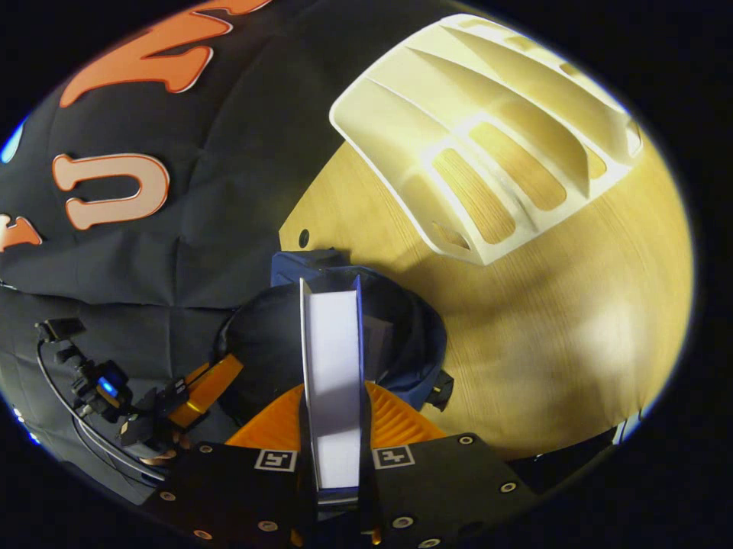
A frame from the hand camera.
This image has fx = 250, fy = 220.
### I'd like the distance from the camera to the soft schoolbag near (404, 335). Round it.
about 13 inches

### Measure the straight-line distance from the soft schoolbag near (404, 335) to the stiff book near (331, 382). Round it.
about 9 inches

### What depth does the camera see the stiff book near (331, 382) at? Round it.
about 4 inches

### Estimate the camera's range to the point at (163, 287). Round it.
about 24 inches

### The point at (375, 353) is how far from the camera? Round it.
about 13 inches

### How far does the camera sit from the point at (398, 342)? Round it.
about 13 inches

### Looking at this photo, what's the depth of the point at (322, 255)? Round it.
about 18 inches

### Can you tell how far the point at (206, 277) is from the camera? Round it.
about 28 inches

